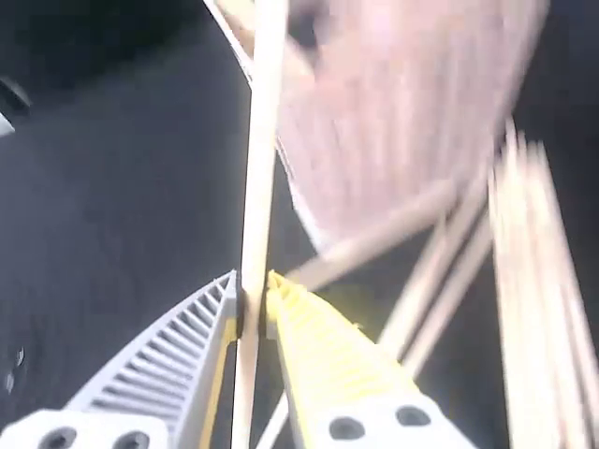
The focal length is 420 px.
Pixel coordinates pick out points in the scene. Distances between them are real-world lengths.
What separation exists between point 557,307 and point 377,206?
0.139 m

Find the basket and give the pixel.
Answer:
(402, 123)

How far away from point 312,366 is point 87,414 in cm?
4.4

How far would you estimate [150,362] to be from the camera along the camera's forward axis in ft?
0.295

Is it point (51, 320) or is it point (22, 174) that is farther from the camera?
point (22, 174)

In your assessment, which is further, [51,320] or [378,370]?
[51,320]

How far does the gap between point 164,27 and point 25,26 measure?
0.175 m

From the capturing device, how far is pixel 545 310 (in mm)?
278

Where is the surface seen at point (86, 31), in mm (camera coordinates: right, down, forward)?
(-270, -250, 568)

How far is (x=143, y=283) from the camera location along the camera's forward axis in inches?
14.08

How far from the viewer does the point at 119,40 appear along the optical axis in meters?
0.585

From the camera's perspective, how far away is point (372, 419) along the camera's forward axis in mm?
74

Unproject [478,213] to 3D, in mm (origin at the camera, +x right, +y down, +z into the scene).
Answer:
(145, -4, 328)

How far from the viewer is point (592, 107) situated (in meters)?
0.357

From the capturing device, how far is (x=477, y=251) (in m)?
0.310

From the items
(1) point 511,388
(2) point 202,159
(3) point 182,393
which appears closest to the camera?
(3) point 182,393

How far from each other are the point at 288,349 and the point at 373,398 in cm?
2.5

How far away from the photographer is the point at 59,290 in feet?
1.221
